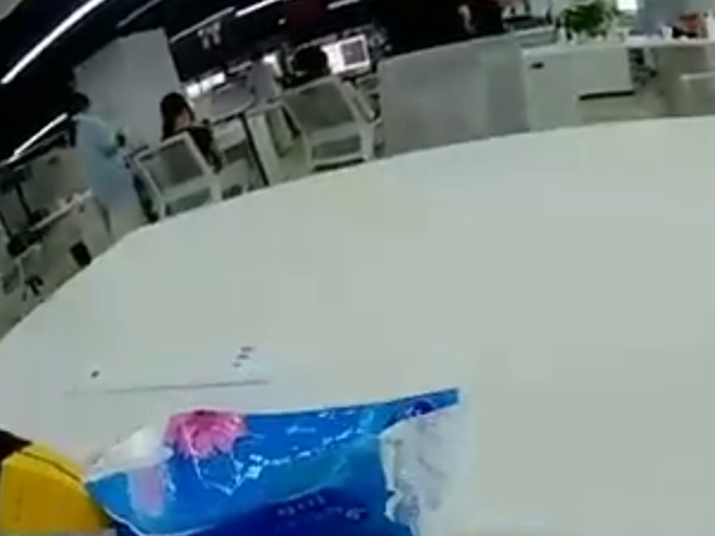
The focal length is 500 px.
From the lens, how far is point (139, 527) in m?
0.143

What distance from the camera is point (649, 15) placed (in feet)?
15.083

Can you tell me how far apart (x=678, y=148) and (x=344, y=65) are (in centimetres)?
290.4

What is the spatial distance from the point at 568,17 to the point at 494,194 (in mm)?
3030

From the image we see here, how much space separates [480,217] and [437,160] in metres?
0.290

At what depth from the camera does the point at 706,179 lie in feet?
1.418

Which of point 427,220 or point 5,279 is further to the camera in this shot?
point 5,279

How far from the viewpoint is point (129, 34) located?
4856 mm

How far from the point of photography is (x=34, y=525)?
0.132 m

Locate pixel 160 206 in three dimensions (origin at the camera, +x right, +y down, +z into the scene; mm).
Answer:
(-1280, -432, 3105)

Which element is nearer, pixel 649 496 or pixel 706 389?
pixel 649 496

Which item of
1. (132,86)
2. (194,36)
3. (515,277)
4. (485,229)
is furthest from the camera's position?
(132,86)

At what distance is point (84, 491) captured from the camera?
0.149 meters

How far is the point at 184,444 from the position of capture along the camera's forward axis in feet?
0.612

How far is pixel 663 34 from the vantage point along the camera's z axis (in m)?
2.541

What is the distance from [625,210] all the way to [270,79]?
3.298 metres

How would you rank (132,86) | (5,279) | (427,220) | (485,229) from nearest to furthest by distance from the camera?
(485,229)
(427,220)
(5,279)
(132,86)

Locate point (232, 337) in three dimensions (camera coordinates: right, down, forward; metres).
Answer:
(-0.109, 0.057, 0.427)

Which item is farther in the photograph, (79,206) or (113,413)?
(79,206)

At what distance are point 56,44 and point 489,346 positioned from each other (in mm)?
5936

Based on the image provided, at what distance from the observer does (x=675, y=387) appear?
214 mm

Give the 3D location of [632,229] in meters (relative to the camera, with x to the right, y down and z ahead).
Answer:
(0.228, -0.039, 0.379)

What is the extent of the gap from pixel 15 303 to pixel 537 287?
5.031 meters
